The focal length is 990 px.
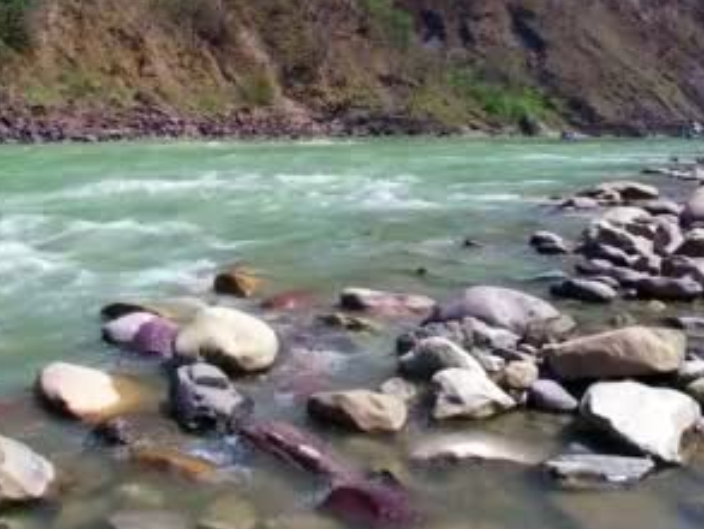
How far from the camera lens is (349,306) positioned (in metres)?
6.67

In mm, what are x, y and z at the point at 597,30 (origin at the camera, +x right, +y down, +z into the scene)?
(15004, -14478, 62392)

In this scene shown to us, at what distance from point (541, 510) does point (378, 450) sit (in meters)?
0.77

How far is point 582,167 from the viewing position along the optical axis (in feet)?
70.5

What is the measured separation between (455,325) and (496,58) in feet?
173

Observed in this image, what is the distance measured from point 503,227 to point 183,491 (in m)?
7.55

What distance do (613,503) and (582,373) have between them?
123cm

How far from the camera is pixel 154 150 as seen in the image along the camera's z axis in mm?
23821

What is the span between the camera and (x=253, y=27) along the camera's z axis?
43.2 meters

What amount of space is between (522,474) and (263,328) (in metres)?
1.89

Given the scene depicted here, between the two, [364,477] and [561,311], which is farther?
[561,311]

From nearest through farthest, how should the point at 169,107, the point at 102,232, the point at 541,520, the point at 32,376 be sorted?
the point at 541,520 < the point at 32,376 < the point at 102,232 < the point at 169,107

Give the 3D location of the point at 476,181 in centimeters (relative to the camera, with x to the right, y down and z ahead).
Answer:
(209, -141, 1701)

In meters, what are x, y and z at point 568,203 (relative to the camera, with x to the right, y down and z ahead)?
(2.65, -0.76, 12.54)

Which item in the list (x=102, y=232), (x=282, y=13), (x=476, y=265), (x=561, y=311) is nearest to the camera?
(x=561, y=311)

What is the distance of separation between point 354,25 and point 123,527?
4702 centimetres

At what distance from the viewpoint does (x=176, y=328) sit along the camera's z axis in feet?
19.4

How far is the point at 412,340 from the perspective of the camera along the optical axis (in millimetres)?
5642

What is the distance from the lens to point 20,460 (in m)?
3.76

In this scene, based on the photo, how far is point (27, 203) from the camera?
12319mm

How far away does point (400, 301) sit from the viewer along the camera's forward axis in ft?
22.0

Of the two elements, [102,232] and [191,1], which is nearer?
[102,232]

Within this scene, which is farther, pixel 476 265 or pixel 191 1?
pixel 191 1
